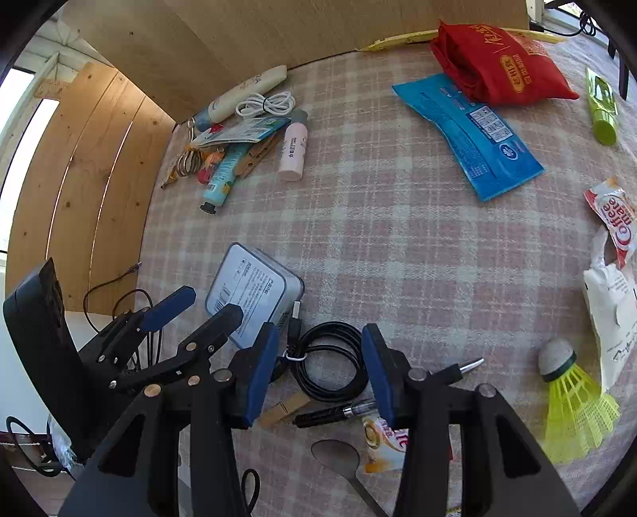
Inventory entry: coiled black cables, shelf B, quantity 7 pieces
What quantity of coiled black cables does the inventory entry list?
The entry lists 7 pieces.
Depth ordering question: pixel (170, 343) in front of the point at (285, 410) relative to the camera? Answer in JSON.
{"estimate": false}
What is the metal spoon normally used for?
Eating or stirring food
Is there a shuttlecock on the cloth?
Yes, there is a shuttlecock on the cloth.
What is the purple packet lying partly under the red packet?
That packet is blue, not purple.
